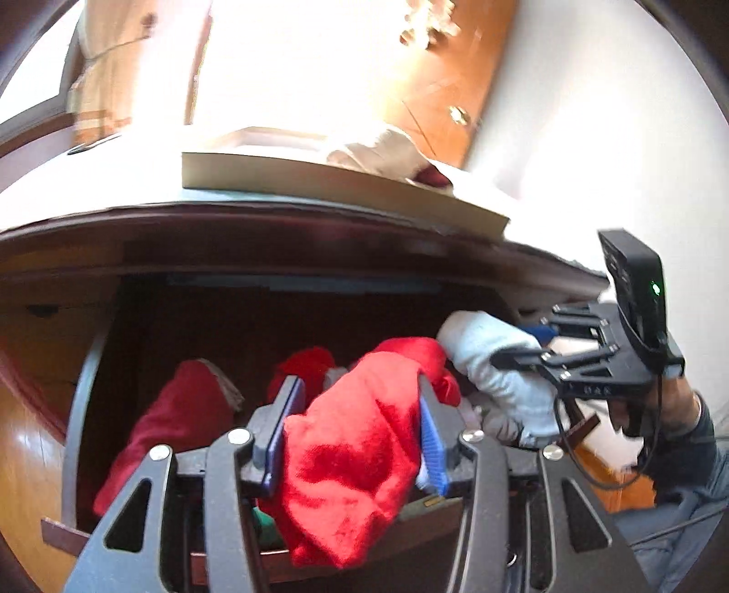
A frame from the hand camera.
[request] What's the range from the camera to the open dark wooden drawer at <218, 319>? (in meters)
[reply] 0.269 m from the camera.
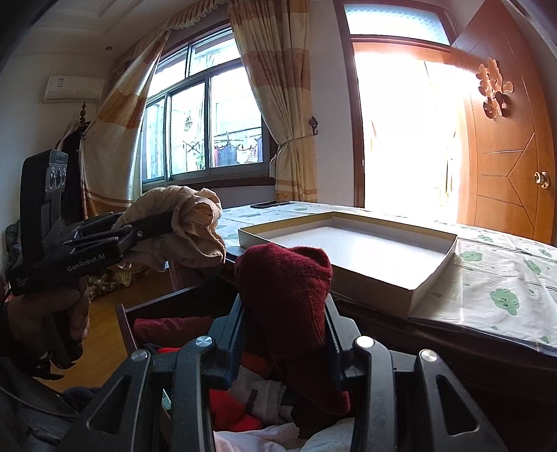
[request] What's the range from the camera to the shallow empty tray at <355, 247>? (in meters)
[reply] 0.349 m from the camera.
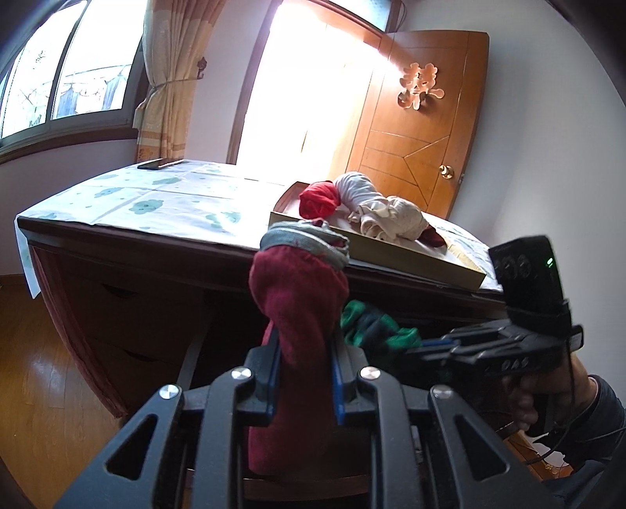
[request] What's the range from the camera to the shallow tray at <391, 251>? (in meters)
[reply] 0.254 m from the camera.
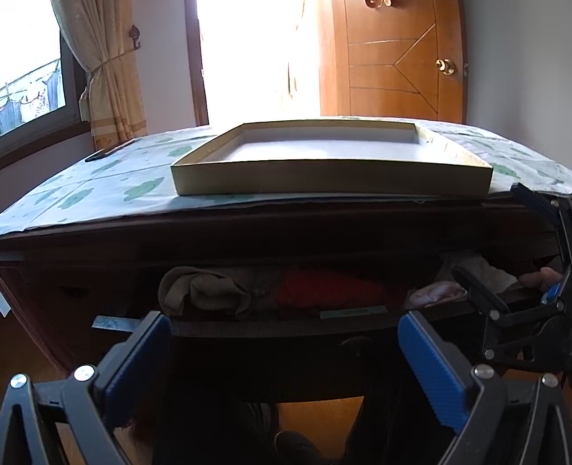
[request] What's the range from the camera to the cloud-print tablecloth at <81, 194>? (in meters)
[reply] 0.290 m from the camera.
